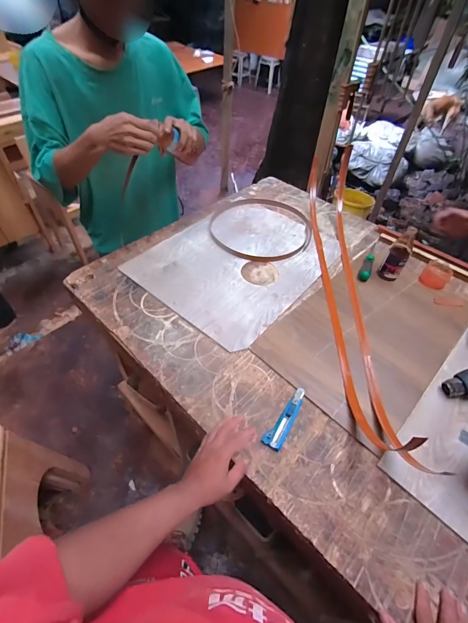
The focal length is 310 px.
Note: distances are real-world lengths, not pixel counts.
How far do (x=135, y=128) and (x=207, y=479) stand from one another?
72.3 centimetres

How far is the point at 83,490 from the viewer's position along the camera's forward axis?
126.5 centimetres

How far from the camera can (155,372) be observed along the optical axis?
0.74 m

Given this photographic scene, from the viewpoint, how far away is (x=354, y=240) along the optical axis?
110.9cm

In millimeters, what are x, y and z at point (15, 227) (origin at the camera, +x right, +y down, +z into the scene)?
(-1491, -571, 2112)

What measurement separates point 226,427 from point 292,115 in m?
2.32

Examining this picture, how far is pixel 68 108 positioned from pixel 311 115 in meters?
1.94

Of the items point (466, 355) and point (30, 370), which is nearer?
point (466, 355)

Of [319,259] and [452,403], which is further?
[319,259]

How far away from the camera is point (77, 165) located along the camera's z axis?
77.0 centimetres

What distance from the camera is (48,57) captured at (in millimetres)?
744

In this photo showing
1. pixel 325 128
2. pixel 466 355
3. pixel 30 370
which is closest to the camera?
pixel 466 355

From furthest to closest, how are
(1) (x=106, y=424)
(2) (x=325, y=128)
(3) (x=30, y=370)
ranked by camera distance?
1. (2) (x=325, y=128)
2. (3) (x=30, y=370)
3. (1) (x=106, y=424)

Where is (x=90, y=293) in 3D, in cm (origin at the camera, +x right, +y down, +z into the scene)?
(-41.3, -5.2, 89.0)

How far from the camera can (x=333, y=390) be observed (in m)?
0.71

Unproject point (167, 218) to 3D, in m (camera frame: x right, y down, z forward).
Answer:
(-0.238, -0.333, 1.115)

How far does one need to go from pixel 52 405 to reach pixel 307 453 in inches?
56.62

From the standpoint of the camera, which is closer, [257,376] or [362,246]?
[257,376]

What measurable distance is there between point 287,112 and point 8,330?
7.715ft

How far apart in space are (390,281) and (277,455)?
0.64m

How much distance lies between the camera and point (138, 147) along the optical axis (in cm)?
71.5

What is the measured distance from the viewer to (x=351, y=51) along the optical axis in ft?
5.61

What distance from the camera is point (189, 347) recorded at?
78.7 centimetres
